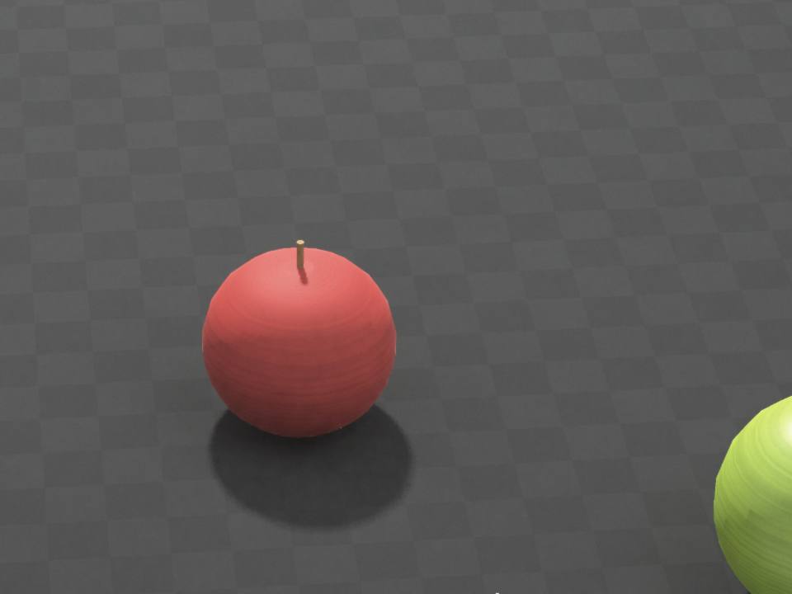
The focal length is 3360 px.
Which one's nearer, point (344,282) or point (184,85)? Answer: point (344,282)
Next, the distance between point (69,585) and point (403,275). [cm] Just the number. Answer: 22.2
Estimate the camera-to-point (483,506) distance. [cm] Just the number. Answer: 114.7
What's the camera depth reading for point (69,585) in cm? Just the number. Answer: 110.5
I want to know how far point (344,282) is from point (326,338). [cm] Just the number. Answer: 2.4
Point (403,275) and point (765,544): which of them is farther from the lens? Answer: point (403,275)
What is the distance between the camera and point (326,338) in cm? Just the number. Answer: 114.0
